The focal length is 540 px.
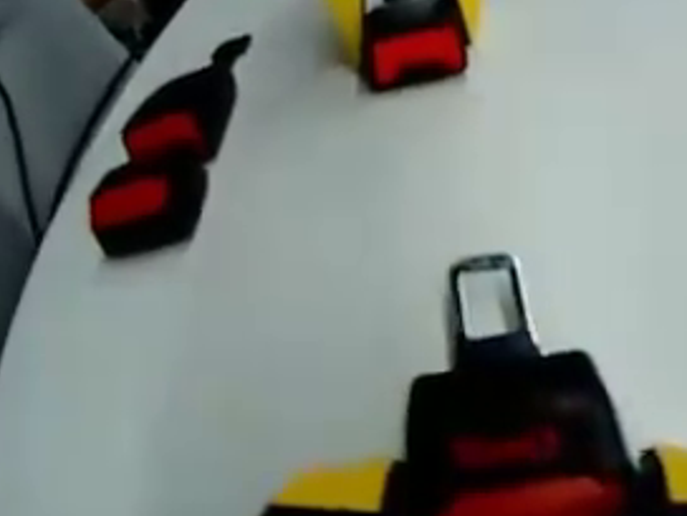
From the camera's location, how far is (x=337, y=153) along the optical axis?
0.779 ft

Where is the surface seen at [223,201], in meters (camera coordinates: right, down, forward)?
(-0.055, -0.025, 0.238)

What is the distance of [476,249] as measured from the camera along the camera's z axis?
6.95 inches

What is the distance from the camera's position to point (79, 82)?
364 mm

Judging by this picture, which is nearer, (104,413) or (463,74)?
(104,413)

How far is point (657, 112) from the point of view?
19.8 centimetres

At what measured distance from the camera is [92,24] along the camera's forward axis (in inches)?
15.38

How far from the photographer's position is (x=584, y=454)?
0.305 ft

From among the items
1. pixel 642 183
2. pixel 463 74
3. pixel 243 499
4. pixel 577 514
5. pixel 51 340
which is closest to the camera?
pixel 577 514

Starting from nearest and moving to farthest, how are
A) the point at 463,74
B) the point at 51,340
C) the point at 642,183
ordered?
the point at 642,183 < the point at 51,340 < the point at 463,74

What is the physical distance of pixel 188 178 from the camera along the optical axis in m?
0.226

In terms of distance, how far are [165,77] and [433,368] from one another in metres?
0.317

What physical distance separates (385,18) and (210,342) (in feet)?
0.598

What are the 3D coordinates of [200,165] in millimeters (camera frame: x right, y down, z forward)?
(-70, -42, 247)

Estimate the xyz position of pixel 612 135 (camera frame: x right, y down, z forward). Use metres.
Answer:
(0.109, -0.051, 0.195)

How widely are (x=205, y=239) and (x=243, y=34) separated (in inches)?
8.94

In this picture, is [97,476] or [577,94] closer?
[97,476]

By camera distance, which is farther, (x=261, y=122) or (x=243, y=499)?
(x=261, y=122)

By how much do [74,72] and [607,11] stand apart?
15.22 inches

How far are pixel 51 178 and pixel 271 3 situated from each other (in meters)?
0.230

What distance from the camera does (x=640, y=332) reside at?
0.136 m

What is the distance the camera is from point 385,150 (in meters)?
0.229

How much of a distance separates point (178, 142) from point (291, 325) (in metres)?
0.124
